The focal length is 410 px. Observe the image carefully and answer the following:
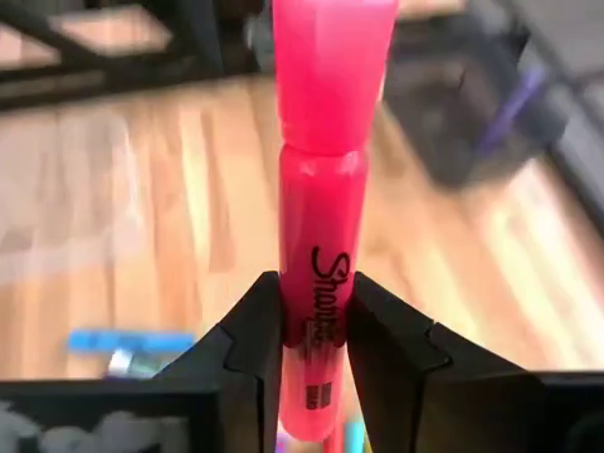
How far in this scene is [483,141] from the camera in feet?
1.676

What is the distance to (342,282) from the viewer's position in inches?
3.34

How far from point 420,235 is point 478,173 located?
0.116 metres

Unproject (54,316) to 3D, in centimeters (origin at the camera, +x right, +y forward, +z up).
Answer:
(-25.0, 40.0, -9.1)

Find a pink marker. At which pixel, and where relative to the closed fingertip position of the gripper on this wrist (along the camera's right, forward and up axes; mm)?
(324,189), offset (-1, -38, 24)

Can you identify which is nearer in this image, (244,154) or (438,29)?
(244,154)

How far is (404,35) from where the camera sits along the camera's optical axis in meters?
0.614

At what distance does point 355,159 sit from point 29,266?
439 mm

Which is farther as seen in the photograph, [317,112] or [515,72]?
[515,72]

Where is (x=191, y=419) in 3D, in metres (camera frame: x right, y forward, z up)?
(-0.010, 0.035, -0.017)

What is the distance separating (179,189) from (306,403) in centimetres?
41.5

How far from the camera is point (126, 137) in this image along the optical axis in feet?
1.684

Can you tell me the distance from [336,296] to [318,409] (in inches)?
1.40

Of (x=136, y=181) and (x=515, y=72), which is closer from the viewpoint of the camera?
(x=136, y=181)

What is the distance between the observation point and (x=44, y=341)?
1.270 ft

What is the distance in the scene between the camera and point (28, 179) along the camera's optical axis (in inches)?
18.70

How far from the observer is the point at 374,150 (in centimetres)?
52.3

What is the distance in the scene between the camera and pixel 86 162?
1.613 ft
